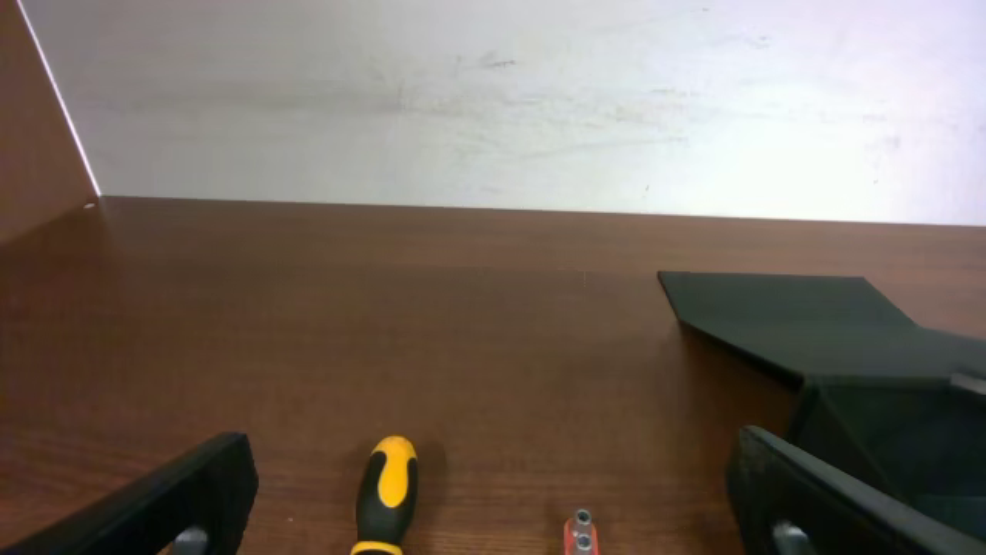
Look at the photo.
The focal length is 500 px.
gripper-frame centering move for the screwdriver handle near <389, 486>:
Left 5.2 cm, down 13.0 cm
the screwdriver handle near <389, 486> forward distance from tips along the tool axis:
10.7 cm
